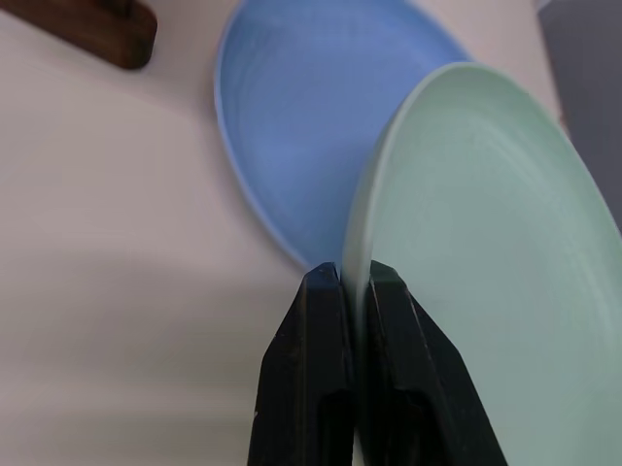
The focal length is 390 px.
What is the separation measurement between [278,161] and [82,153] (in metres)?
0.080

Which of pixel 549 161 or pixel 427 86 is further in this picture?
pixel 549 161

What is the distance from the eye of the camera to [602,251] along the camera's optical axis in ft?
0.644

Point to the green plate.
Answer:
[487, 272]

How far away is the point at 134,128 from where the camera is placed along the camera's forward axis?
16.0 cm

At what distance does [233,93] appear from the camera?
0.559 ft

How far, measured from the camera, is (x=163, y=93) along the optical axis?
0.170 metres

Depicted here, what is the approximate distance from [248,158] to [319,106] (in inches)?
2.17

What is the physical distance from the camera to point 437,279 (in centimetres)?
13.2

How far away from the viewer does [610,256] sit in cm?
19.6

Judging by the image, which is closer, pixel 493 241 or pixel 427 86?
pixel 427 86

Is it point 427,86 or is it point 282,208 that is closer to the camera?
point 427,86

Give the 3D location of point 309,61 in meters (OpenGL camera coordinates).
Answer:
(0.002, 0.091, -0.202)

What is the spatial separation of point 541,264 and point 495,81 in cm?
9.2

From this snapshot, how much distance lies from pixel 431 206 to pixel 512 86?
0.074 metres

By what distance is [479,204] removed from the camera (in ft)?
0.527

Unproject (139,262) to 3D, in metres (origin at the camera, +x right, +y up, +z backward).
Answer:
(-0.064, -0.011, -0.146)

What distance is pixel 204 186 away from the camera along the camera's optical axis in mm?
165
